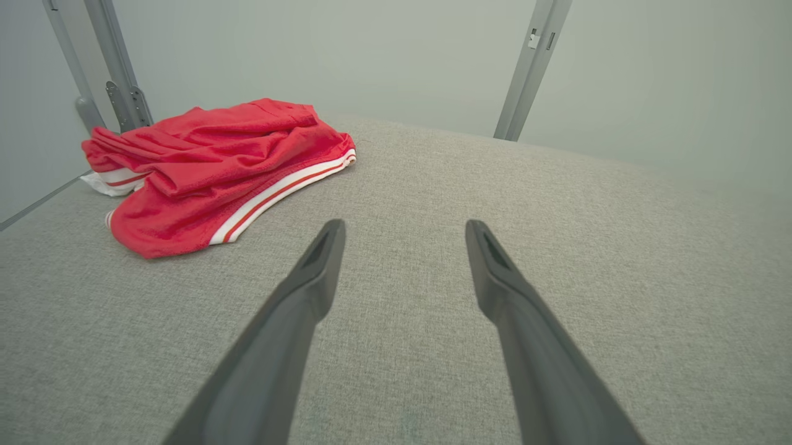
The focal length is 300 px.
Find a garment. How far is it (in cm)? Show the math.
Location: (218, 161)
Edges: (133, 192), (354, 147)
Apparent size = √((354 − 133)² + (192 − 147)²) = 226 px
Actual size ≈ 18.5 cm
Depth = focal length × actual size / apparent size = 300 × 18.5 / 226 = 24.6 cm
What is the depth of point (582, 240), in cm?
26.5
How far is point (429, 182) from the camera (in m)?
0.31
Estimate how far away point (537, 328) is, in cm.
7.0
